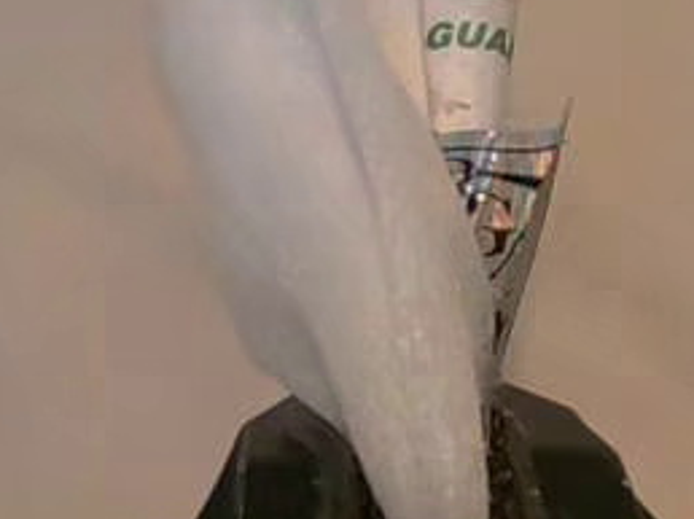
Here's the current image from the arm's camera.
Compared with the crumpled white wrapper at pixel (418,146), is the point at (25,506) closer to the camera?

No

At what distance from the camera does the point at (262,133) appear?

About 8.6 cm

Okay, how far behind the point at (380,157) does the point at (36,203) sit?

About 17.2 cm

